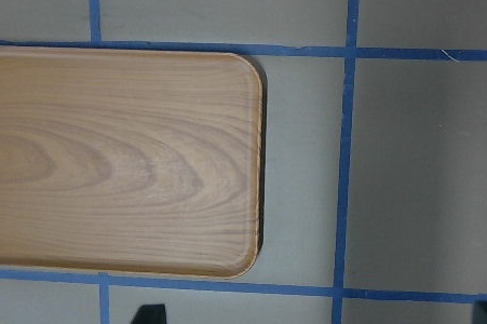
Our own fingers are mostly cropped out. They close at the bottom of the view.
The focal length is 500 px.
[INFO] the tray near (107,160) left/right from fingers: 7.1 inches left
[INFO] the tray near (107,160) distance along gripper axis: 13.2 inches
